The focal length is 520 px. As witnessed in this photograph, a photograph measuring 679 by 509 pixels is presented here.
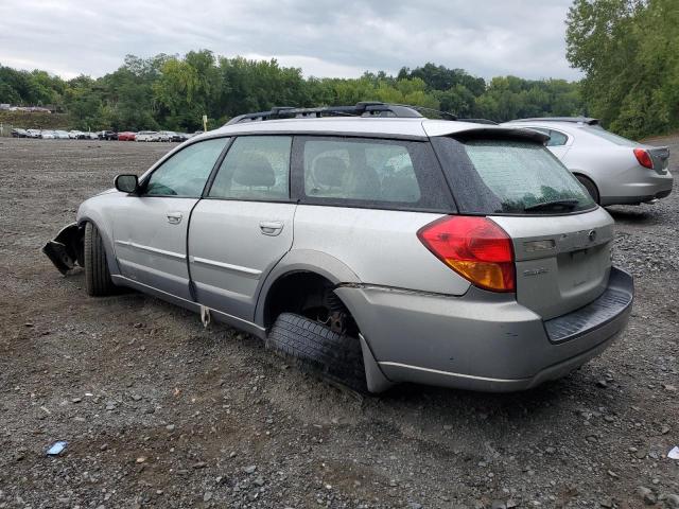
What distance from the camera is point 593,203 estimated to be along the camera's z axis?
308 cm

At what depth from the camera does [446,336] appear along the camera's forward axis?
238 cm

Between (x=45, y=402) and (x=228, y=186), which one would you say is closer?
(x=45, y=402)

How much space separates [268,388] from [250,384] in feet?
0.42

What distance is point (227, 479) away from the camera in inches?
93.3

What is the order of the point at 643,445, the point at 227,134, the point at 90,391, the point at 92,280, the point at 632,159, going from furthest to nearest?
1. the point at 632,159
2. the point at 92,280
3. the point at 227,134
4. the point at 90,391
5. the point at 643,445

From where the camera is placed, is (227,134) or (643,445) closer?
(643,445)

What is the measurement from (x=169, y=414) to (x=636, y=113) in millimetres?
45061

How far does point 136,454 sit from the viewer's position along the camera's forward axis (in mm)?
2533

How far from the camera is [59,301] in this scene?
4613 mm

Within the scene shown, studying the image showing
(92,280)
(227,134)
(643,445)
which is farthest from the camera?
(92,280)

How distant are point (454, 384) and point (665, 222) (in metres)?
7.65

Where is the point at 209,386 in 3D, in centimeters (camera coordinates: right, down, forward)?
(-80, 81, 321)

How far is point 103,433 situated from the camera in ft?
8.85

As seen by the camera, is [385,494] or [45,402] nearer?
[385,494]

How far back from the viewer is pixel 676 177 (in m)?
15.2

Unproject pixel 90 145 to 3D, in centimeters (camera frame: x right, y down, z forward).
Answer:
(-1958, -856, 4125)

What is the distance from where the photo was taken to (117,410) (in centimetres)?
291

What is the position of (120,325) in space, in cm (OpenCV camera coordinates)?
(-173, 56, 413)

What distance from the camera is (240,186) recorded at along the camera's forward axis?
3443mm

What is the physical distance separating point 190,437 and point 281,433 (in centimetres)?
46

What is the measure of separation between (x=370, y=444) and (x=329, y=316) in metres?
0.75

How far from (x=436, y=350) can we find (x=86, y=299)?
3.55 m
